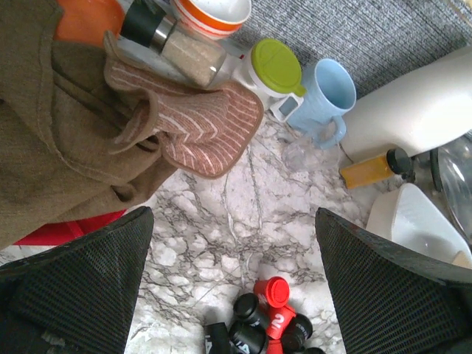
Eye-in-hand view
To spot the brown cloth at (63, 117) near the beginning of an edge-to-edge sweep of the photo, should the sweep begin at the right or left edge?
A. right
B. left
-> B.
If the brown cloth at (63, 117) were pushed to the left in the image, would it end up nearer the photo's centre?
A. no
B. yes
-> A.
